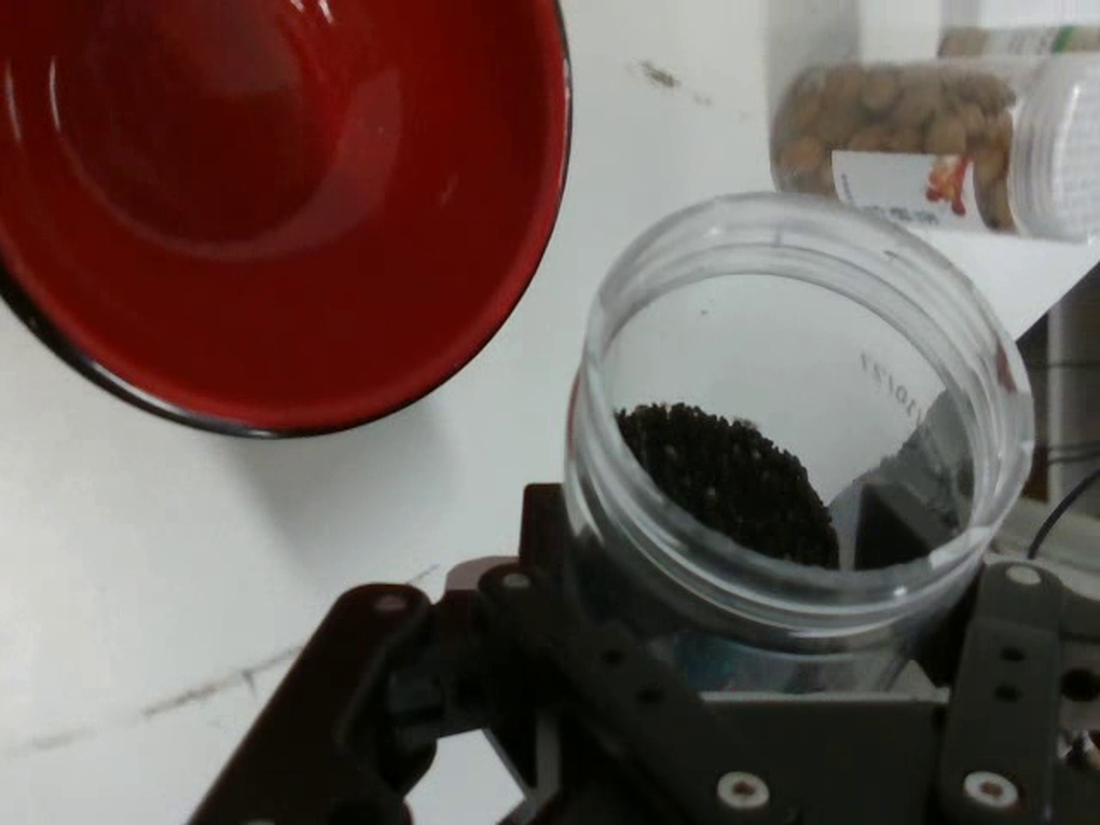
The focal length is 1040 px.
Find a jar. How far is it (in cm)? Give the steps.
Location: (980, 145)
Edge pixels: (935, 62), (935, 226)
Size in the image = 226 − 62 = 164 px
Physical size ≈ 6.1 cm
Distance from the camera = focal length × physical size ÷ size in the image = 1040 × 6.1 ÷ 164 = 38.7 cm
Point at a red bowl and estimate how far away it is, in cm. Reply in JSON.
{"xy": [281, 207], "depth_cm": 29.6}
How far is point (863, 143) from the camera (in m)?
0.403
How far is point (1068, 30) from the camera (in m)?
0.463
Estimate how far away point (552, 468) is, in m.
0.395
